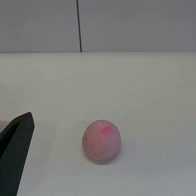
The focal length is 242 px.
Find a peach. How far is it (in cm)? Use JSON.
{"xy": [101, 140], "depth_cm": 32.6}
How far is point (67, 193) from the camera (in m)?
0.318
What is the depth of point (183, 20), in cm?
62.7
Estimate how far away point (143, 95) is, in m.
0.505
